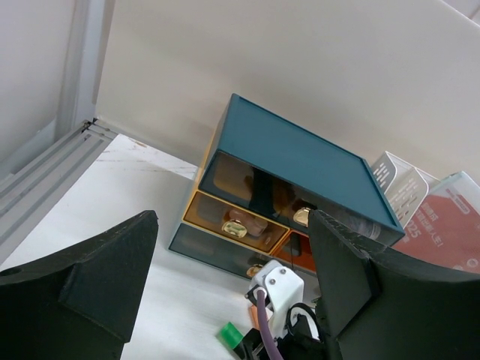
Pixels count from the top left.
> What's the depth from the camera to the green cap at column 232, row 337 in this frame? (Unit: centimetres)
44.0 centimetres
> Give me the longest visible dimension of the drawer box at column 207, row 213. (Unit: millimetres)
162 millimetres
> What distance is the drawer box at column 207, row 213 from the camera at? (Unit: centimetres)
46.4 centimetres
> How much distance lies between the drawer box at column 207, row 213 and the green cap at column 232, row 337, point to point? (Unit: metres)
0.191 metres
